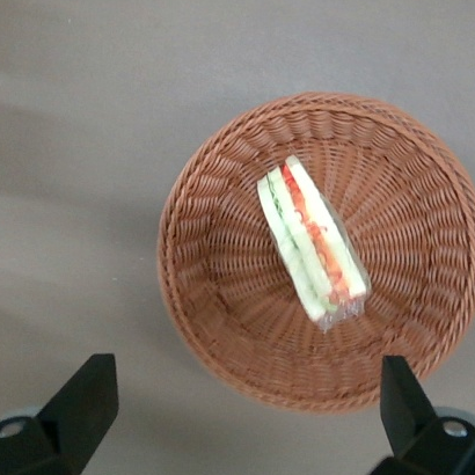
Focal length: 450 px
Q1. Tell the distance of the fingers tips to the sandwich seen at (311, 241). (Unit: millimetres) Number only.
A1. 194

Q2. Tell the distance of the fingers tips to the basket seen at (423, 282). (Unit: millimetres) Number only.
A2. 317

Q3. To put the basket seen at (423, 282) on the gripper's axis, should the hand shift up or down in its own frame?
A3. down

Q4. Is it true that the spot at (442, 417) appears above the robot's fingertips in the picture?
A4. no

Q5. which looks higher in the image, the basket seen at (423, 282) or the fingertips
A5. the basket seen at (423, 282)

